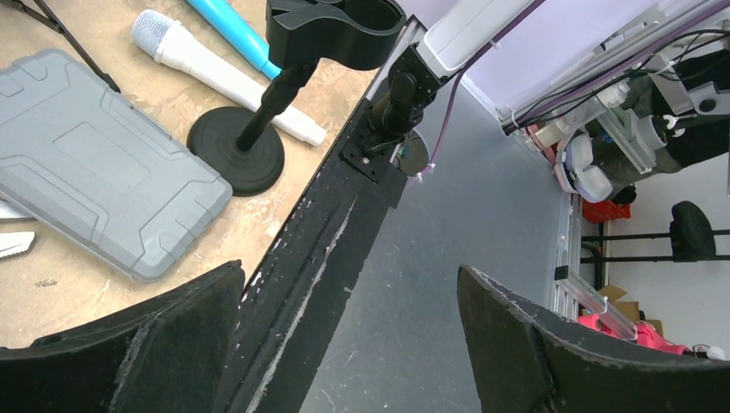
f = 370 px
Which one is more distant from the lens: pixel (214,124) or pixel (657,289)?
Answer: Pixel (657,289)
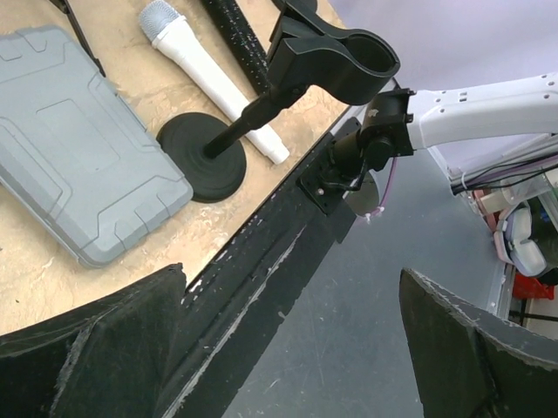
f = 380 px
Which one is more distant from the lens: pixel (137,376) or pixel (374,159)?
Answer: Pixel (374,159)
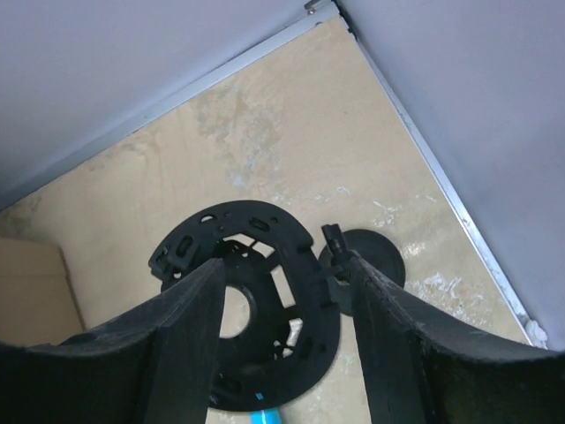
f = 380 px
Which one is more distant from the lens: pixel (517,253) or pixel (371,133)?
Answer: Pixel (371,133)
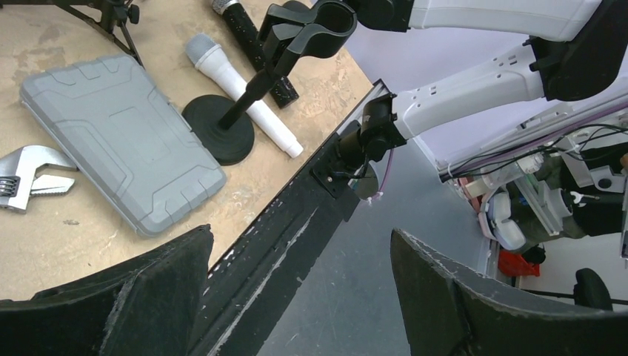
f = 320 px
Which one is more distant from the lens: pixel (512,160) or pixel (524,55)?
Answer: Pixel (512,160)
